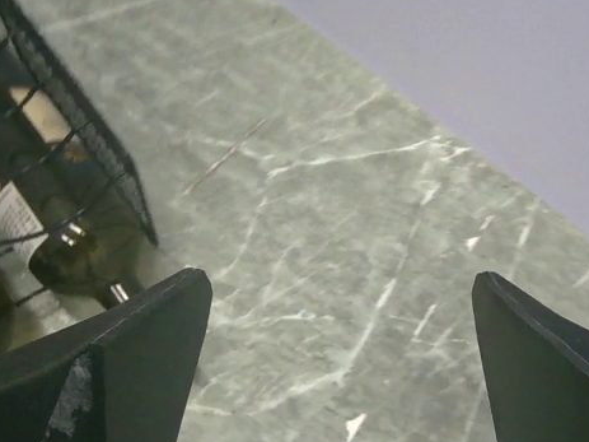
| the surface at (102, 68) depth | 0.512 m. |
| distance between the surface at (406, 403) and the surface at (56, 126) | 0.331 m. |
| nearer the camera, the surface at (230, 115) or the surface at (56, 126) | The surface at (56, 126). |
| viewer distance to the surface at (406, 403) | 0.436 m. |
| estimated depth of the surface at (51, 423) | 0.080 m. |
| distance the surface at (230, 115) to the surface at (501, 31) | 0.248 m. |
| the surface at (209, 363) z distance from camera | 0.427 m. |
